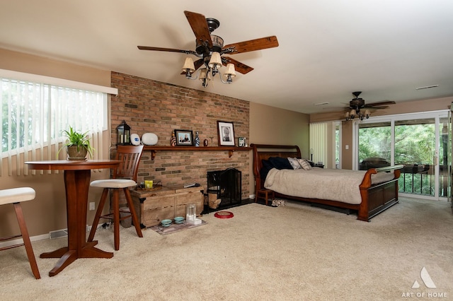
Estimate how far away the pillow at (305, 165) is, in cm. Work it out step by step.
Endpoints: (301, 158), (309, 170)
Real span ≈ 33.0 cm
Span in the image = sqrt((309 - 301)^2 + (170 - 158)^2) = 14 px
Focal length ≈ 230 px
Distance from the camera = focal length * real span / span in the image = 230 * 33.0 / 14 = 542.1 cm
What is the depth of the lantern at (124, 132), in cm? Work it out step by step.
Endpoints: (123, 120), (123, 145)
Real span ≈ 37.6 cm
Span in the image = 145 - 120 = 25 px
Distance from the camera = focal length * real span / span in the image = 230 * 37.6 / 25 = 345.9 cm
